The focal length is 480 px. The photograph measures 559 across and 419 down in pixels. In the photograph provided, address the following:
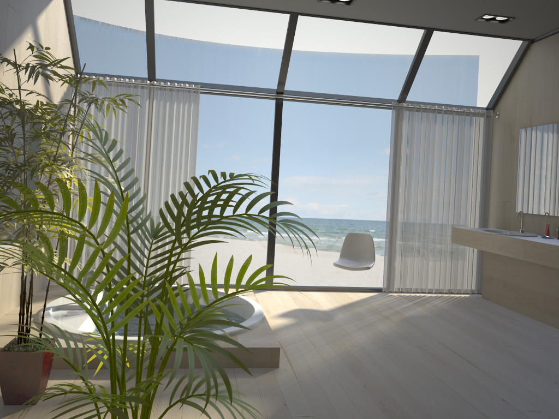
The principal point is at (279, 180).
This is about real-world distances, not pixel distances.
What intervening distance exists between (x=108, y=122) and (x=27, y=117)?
2.36 metres

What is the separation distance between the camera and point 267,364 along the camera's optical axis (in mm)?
2955

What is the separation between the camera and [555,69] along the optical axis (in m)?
4.61

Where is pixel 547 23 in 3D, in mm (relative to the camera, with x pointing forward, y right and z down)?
(4476, 2480, -1453)

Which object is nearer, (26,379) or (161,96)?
(26,379)

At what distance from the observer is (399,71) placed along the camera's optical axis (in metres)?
15.4

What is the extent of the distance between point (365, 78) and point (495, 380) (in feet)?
44.2

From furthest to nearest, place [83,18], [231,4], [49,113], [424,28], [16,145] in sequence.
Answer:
[83,18] → [424,28] → [231,4] → [16,145] → [49,113]

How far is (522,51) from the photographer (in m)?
5.04

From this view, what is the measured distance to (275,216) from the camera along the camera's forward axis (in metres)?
1.52

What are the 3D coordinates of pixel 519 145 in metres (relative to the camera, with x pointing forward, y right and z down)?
(5.04, 2.50, -0.36)

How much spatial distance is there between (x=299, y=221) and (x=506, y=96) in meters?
10.6

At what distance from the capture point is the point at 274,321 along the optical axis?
3.99 metres

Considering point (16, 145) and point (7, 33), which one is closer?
point (7, 33)

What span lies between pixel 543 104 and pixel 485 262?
1786mm

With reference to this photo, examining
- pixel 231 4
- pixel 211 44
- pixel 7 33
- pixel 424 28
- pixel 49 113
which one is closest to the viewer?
pixel 49 113

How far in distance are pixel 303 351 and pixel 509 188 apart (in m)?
3.18

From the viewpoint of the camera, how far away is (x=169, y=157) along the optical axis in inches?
192

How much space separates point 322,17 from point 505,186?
2.70 meters

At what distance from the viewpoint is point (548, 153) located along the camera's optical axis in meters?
4.61

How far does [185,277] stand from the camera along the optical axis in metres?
4.94

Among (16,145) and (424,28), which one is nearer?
(16,145)

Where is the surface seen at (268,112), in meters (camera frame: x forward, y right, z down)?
(15.52, -0.34, -2.18)
